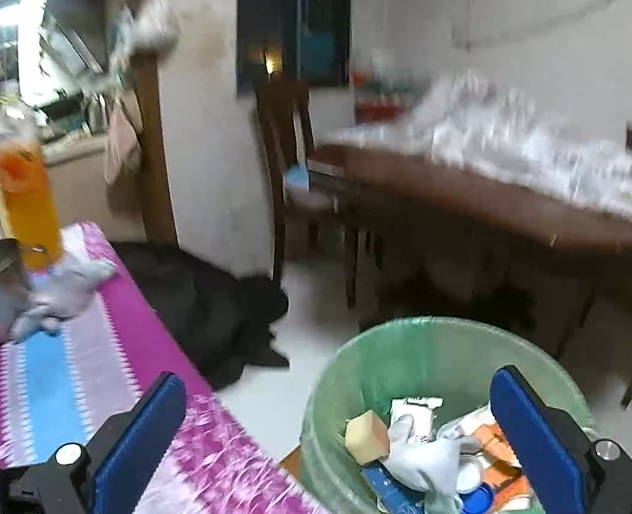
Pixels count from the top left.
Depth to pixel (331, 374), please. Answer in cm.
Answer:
Maybe 32.0 cm.
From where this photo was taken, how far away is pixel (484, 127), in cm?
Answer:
Pixel (484, 127) sits about 106.7 cm away.
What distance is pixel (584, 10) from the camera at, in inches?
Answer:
About 40.8 in.
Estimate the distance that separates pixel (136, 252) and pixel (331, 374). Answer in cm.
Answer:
About 137.3 cm, straight-line.
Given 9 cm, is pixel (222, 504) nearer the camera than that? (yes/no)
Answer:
no
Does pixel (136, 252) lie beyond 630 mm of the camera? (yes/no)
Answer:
yes
